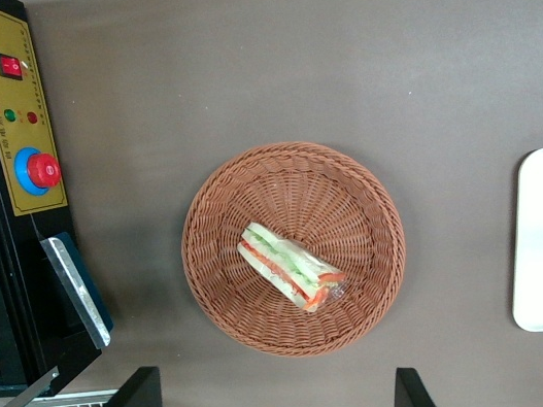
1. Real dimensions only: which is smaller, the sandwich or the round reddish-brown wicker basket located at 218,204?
sandwich
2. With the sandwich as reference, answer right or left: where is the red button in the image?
left
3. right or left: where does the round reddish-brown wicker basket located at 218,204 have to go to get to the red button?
left
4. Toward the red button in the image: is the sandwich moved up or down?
up
